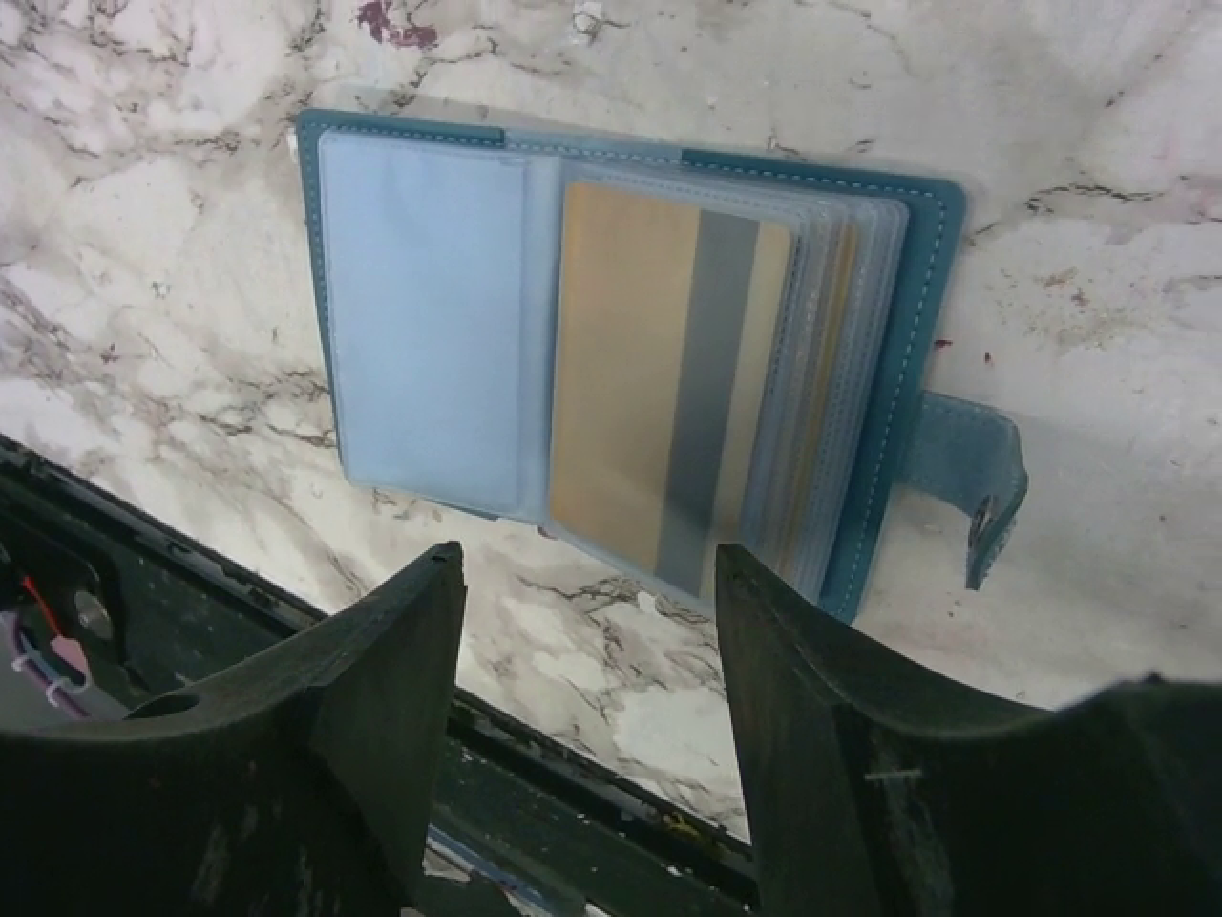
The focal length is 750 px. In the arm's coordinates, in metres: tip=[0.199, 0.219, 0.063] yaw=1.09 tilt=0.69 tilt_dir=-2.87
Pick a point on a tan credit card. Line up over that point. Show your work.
Tan credit card: at (673, 287)
Spot straight below the gripper: (654, 505)
Error right in the image ≈ 0.005 m
Error up in the image ≈ 0.050 m
Image right, in the arm's axes = (cos(yaw), sin(yaw)) = (cos(1.09), sin(1.09)) = (0.462, 0.887)
Image up, in the arm's axes = (-sin(yaw), cos(yaw)) = (-0.887, 0.462)
Move = error right × image right + error up × image up = 0.005 × (0.462, 0.887) + 0.050 × (-0.887, 0.462) = (-0.042, 0.028) m
Goal = tip + move = (0.199, 0.219) + (-0.042, 0.028) = (0.157, 0.247) m
Distance to move = √((-0.042)² + 0.028²) = 0.050 m
Lined up before the move (within 0.02 m)? 0.050 ≥ 0.02, so no
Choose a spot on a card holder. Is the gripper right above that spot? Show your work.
Card holder: at (443, 243)
Spot straight below the gripper: (654, 505)
Error right in the image ≈ -0.055 m
Error up in the image ≈ 0.056 m
Image right, in the arm's axes = (cos(yaw), sin(yaw)) = (cos(1.09), sin(1.09)) = (0.462, 0.887)
Image up, in the arm's axes = (-sin(yaw), cos(yaw)) = (-0.887, 0.462)
Move = error right × image right + error up × image up = -0.055 × (0.462, 0.887) + 0.056 × (-0.887, 0.462) = (-0.075, -0.023) m
Goal = tip + move = (0.199, 0.219) + (-0.075, -0.023) = (0.124, 0.196) m
Distance to move = √((-0.075)² + (-0.023)²) = 0.078 m
Lined up (within 0.02 m)? 0.078 ≥ 0.02, so no
